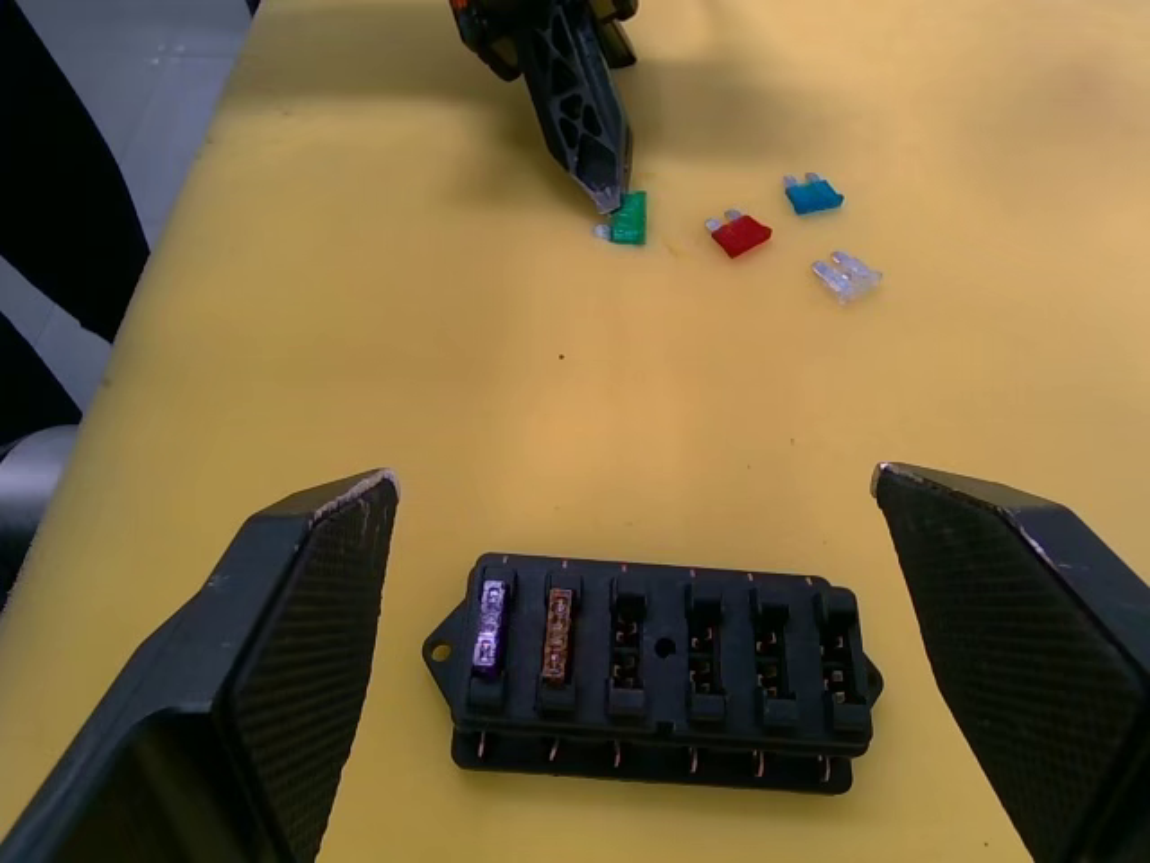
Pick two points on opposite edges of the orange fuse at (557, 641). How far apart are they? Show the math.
Physical span ≈ 2.0 cm
Edges: (553, 684), (562, 589)
Apparent span = √((562 − 553)² + (684 − 589)²) = 95 px
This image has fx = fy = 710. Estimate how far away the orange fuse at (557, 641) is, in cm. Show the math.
Distance from the camera = focal length × physical span ÷ apparent span = 710 × 2.0 ÷ 95 = 14.9 cm
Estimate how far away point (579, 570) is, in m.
0.16
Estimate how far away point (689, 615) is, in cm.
15.5
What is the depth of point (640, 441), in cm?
20.6
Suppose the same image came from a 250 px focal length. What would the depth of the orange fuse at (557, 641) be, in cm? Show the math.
Distance from the camera = focal length × physical span ÷ apparent span = 250 × 2.0 ÷ 95 = 5.3 cm
